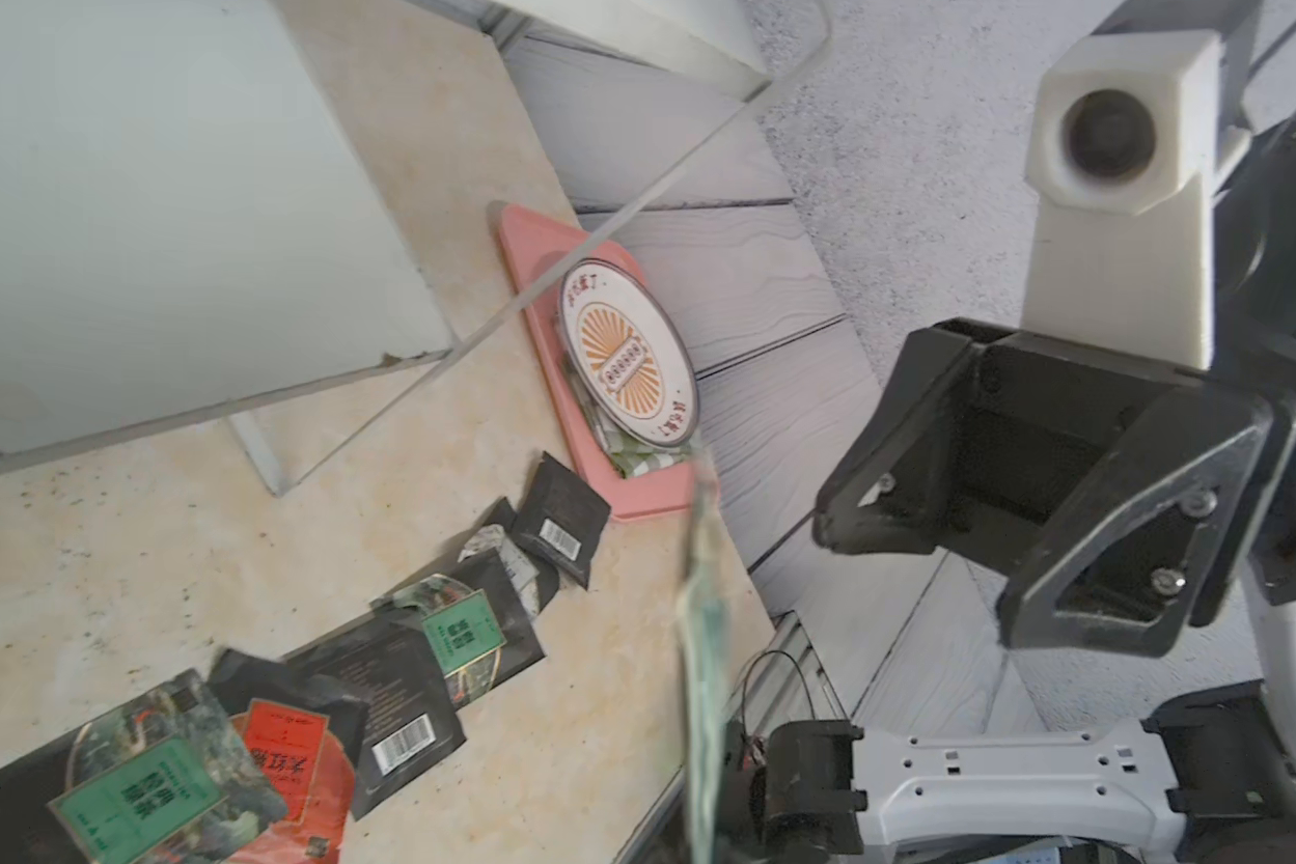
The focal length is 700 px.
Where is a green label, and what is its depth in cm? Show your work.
Position in the image: (123, 810)
Edge pixels: (115, 767), (165, 838)
Span in pixels = √((165 − 115)² + (838 − 767)²) = 87 px
Actual span ≈ 3.5 cm
Distance = focal length × actual span ÷ span in pixels = 700 × 3.5 ÷ 87 = 28.2 cm
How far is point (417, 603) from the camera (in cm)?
42.6
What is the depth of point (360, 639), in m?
0.391
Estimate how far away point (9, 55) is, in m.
0.203
